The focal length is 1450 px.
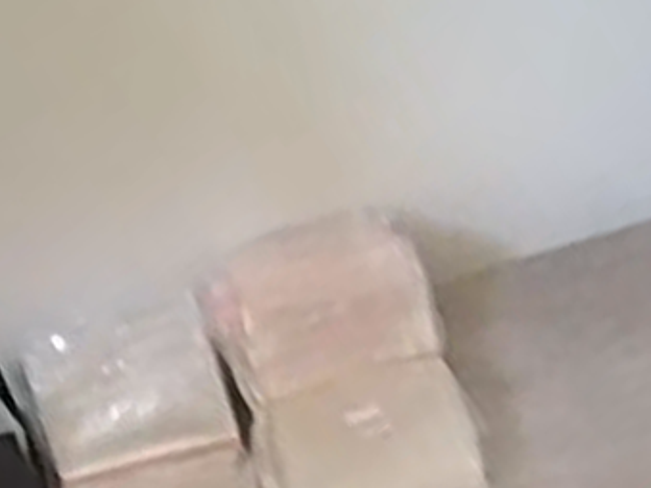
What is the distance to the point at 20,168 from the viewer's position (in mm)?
918

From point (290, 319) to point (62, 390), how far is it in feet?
0.447

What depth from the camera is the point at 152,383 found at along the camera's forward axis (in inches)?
32.70

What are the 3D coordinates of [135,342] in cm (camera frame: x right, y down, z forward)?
(-10.7, 5.6, 82.8)

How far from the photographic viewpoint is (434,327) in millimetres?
835

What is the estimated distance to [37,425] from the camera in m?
0.835

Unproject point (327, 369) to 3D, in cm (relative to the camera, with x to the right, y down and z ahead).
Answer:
(0.1, 7.0, 80.4)

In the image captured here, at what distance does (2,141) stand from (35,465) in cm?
21.2

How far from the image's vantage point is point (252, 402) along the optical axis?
81.2cm

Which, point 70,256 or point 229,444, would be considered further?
point 70,256

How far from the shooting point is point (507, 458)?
2.607 feet

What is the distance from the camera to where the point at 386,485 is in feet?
2.534

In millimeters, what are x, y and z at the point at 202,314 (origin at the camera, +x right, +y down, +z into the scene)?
(-70, 40, 835)

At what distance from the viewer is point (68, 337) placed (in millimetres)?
822

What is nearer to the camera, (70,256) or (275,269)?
(275,269)

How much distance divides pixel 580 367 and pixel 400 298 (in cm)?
11.9

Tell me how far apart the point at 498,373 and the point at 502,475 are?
0.272 ft

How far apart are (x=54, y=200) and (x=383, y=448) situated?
282 mm

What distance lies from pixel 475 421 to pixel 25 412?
0.838 ft

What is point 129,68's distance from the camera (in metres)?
0.935
